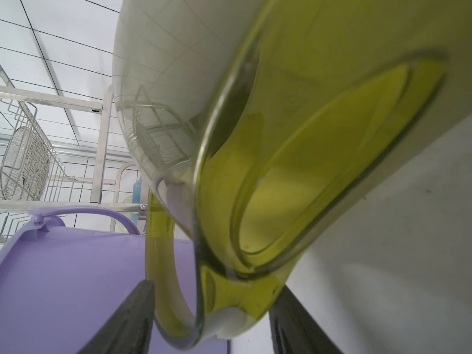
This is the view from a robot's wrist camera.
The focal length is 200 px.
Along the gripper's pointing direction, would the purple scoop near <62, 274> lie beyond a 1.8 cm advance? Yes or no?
yes
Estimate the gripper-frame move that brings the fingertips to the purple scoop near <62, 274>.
left by 11.5 cm, down by 4.3 cm and forward by 4.2 cm
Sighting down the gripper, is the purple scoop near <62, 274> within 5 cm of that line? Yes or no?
no
